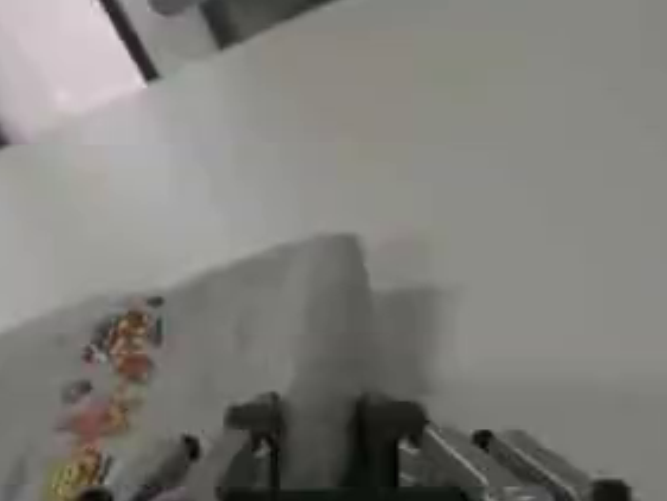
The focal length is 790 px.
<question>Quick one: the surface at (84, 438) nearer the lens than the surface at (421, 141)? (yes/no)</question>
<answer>yes</answer>
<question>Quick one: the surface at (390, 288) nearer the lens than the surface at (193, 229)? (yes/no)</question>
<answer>yes</answer>
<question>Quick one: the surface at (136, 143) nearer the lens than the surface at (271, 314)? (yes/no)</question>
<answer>no</answer>
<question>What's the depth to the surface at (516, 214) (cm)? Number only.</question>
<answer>29.6</answer>
